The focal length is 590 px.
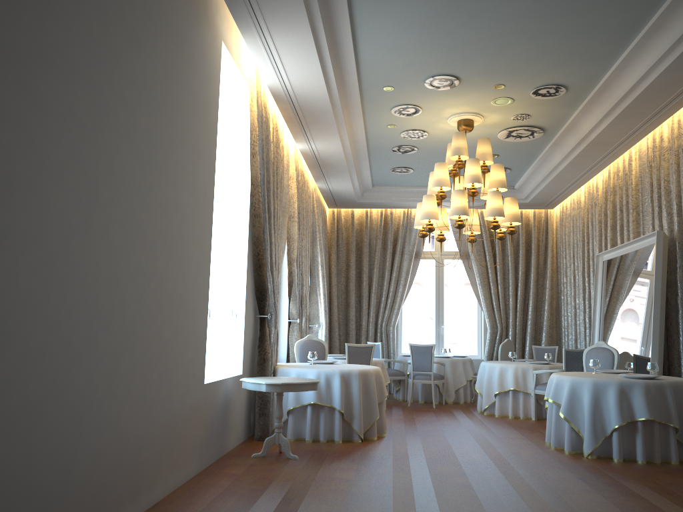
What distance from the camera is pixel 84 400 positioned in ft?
10.7

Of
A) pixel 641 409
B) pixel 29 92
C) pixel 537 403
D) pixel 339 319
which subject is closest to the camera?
pixel 29 92

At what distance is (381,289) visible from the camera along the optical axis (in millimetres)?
13152

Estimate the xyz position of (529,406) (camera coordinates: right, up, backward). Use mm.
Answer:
(2936, -2352, -9248)

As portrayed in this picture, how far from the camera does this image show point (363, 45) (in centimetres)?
635

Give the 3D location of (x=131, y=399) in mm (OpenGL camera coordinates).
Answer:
(-1365, -928, -3836)

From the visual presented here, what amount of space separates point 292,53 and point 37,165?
12.2 feet

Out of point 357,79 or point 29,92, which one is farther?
point 357,79

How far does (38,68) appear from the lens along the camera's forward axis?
280cm

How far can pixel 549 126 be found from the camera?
28.3 feet

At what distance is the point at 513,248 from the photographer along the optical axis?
12926 millimetres

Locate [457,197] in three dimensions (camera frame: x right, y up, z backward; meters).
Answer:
(1.49, 0.75, -7.59)

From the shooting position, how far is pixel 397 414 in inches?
370

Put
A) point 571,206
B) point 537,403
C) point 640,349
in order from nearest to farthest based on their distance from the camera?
point 640,349, point 537,403, point 571,206

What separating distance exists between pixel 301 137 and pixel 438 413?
194 inches

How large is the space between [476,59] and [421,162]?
13.1ft

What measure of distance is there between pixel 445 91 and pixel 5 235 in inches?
236

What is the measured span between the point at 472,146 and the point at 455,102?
1.91m

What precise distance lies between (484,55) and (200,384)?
456 centimetres

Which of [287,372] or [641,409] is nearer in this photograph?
[641,409]

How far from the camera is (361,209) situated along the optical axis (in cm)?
1351

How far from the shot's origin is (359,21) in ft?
19.2
